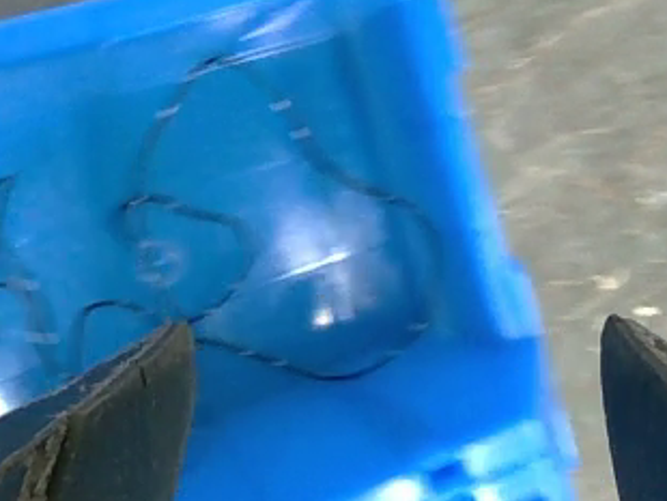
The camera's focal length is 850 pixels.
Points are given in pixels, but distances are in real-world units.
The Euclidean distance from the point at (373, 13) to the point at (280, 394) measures 6 inches.
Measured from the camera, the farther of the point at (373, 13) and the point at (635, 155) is the point at (635, 155).
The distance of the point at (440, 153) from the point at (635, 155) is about 5 inches.
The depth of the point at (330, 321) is 13 inches.
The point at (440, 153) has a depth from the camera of 11 inches.
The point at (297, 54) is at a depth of 13 inches.
